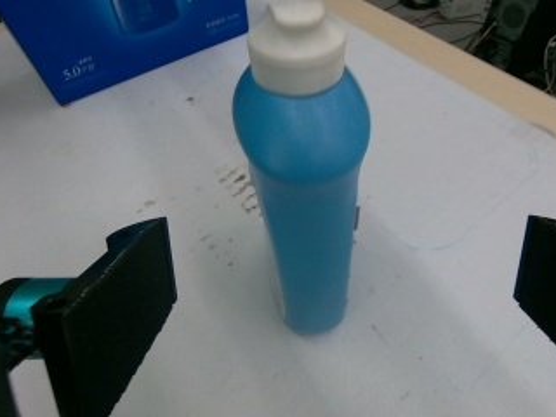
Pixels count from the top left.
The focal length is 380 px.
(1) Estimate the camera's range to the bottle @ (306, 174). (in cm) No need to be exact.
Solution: Close to 13 centimeters.
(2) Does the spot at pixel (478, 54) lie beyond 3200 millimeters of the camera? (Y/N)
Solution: N
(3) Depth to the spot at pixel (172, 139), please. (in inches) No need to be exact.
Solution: 15 inches from the camera.
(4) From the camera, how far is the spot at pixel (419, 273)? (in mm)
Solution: 272 millimeters or so.
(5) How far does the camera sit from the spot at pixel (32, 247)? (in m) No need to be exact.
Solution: About 0.32 meters from the camera.
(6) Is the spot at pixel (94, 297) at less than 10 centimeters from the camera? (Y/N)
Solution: Y
